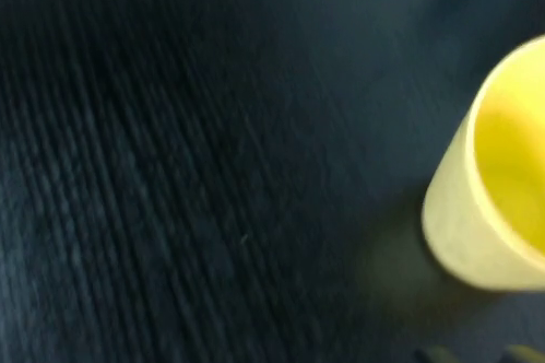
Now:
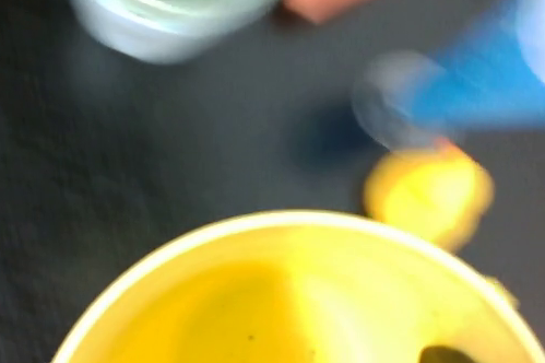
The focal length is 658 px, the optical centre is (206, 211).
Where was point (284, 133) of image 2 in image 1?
out of view
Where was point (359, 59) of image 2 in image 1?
out of view
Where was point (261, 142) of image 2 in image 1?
out of view
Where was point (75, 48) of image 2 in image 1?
out of view
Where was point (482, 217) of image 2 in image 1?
out of view
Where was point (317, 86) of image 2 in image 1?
out of view
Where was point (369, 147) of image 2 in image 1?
out of view
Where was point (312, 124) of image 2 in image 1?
out of view
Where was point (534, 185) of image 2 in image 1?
out of view
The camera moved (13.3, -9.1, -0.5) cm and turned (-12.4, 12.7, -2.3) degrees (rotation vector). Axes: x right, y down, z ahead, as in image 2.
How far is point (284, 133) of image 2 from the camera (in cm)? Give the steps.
Same point in image 1: out of view, so can't triangulate
Depth ≈ 34.9 cm
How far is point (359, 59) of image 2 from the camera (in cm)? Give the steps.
Same point in image 1: out of view, so can't triangulate
Depth ≈ 36.3 cm
